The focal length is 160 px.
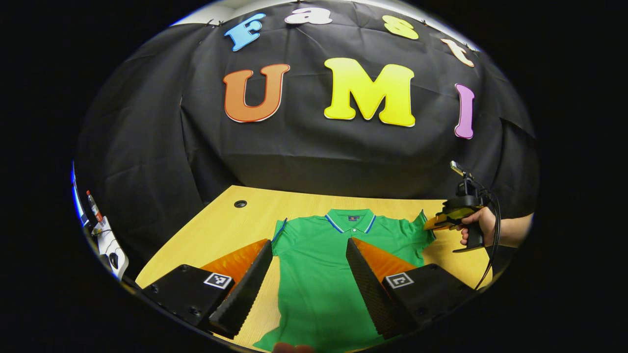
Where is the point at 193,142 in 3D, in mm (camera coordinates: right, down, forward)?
(-550, -196, 552)

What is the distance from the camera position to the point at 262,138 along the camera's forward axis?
0.576m

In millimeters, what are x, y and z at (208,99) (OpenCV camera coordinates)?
(-454, -401, 489)

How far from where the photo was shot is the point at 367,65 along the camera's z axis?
0.395 meters

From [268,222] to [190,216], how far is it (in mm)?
506

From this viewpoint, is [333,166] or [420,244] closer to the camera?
[420,244]

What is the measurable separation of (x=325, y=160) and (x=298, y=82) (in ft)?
1.155

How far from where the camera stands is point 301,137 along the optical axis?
1.822 ft

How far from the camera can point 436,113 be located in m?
0.416

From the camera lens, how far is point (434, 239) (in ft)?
1.091

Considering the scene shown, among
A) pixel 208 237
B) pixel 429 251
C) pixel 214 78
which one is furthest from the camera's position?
pixel 214 78

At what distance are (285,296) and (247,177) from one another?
0.572 meters

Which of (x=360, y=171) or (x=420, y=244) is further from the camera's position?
(x=360, y=171)

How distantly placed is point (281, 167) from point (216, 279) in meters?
0.579

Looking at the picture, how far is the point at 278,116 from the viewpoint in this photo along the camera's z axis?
53.0cm

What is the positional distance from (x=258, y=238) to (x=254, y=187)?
34.9 cm

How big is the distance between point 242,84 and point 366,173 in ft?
2.122

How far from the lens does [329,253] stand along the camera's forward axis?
33.9 cm

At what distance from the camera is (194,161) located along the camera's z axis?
1.932 ft

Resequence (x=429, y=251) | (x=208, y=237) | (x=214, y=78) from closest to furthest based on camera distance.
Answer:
(x=429, y=251) < (x=208, y=237) < (x=214, y=78)

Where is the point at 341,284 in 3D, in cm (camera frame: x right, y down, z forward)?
(6.1, 24.7, 25.5)

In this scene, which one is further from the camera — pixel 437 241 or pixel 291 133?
pixel 291 133

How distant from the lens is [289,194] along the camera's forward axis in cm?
63.7
